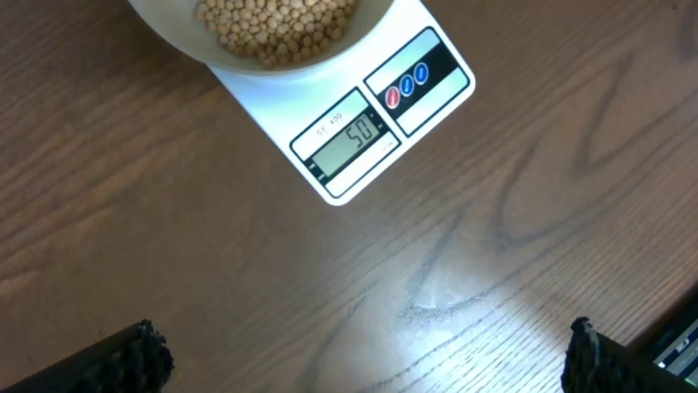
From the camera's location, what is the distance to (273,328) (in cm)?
33.8

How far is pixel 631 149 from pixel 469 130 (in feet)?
0.479

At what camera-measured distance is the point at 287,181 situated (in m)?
0.336

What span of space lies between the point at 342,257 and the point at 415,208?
0.231ft

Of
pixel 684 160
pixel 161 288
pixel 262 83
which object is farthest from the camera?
pixel 684 160

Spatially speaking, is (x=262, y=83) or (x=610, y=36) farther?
(x=610, y=36)

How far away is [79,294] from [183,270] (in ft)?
0.258

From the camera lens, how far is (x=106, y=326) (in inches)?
12.98

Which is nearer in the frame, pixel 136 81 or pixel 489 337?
pixel 136 81

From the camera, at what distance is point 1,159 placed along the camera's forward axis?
0.322 m

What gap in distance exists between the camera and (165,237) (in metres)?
0.331

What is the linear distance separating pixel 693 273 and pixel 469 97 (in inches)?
10.09

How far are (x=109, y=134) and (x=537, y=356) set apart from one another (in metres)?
0.387

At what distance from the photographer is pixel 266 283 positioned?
13.24 inches

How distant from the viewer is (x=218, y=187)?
0.332 metres

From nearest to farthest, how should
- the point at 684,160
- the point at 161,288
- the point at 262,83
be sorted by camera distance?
1. the point at 262,83
2. the point at 161,288
3. the point at 684,160

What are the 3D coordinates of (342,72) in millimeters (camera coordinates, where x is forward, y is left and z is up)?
(315, 4, 91)

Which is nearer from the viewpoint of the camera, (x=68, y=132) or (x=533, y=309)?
(x=68, y=132)

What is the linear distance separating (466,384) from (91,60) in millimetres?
389

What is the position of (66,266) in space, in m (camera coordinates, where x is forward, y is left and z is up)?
(0.327, 0.212, -0.053)

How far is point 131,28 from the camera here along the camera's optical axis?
1.070 feet

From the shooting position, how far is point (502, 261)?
0.348 m

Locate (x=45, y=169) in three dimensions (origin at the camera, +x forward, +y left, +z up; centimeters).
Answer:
(32.4, 22.5, 2.0)
